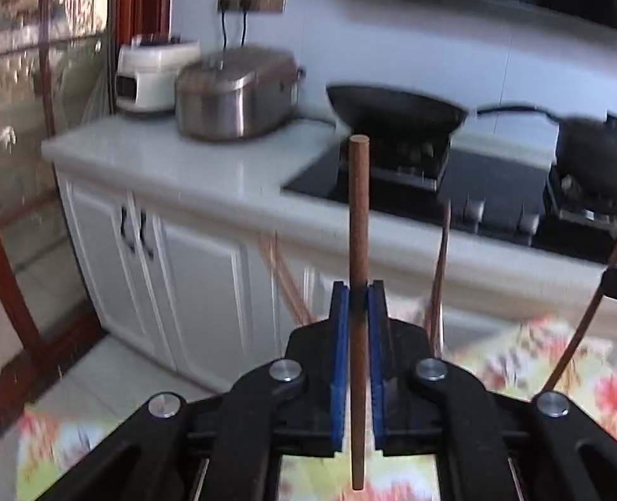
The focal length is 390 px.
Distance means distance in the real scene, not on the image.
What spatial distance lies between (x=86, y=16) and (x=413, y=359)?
1.464 m

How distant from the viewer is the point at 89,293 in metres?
1.213

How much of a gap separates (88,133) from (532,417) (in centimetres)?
121.1

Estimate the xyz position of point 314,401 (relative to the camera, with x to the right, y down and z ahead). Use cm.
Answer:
(0.1, 3.2, 7.9)

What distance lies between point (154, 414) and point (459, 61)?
3.518ft

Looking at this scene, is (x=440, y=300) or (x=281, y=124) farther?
(x=281, y=124)

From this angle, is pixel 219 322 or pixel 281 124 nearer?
pixel 219 322

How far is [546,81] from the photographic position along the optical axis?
818mm

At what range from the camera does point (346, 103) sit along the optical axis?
697 mm

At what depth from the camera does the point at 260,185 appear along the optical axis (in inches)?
28.66

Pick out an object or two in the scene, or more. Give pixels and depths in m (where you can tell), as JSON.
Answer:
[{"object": "flowery cloth", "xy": [583, 371], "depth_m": 0.453}, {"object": "brown chopstick", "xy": [359, 225], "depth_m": 0.114}, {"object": "dark pot", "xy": [605, 155], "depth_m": 0.547}, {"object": "black pan", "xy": [396, 108]}]

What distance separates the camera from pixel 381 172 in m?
0.767

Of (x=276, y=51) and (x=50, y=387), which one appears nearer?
(x=276, y=51)

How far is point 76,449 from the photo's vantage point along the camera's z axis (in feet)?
1.149

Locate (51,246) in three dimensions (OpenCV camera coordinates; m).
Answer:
(-0.940, 0.017, 1.202)

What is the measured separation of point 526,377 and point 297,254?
0.431 metres

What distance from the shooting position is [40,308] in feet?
3.996

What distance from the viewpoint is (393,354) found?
0.295 ft
